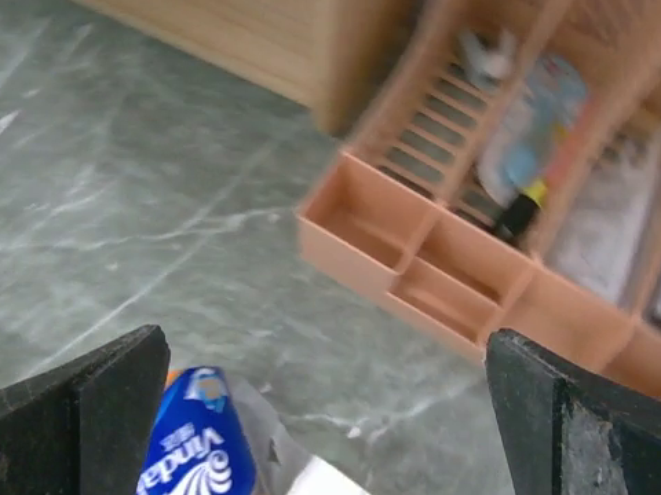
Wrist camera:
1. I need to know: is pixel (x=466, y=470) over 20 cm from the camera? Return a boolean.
True
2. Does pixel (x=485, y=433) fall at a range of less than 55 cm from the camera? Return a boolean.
True
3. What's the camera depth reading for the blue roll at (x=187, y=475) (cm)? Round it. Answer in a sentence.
The camera is 31 cm from the blue roll at (x=187, y=475).
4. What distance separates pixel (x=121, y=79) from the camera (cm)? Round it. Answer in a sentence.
That's 52 cm.
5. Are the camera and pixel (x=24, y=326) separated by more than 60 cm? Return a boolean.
False
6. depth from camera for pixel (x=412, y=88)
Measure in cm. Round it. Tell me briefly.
Depth: 48 cm.
